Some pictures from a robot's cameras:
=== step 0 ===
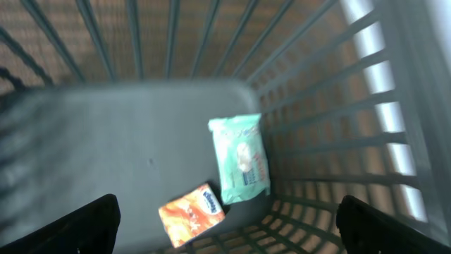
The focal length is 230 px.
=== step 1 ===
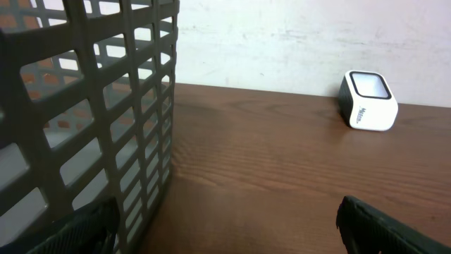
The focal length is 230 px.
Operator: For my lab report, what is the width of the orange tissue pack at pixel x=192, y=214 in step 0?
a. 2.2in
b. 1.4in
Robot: a
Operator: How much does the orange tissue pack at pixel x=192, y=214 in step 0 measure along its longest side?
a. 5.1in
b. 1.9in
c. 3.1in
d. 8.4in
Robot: c
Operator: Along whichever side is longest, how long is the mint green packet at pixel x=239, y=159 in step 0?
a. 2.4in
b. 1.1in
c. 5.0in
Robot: c
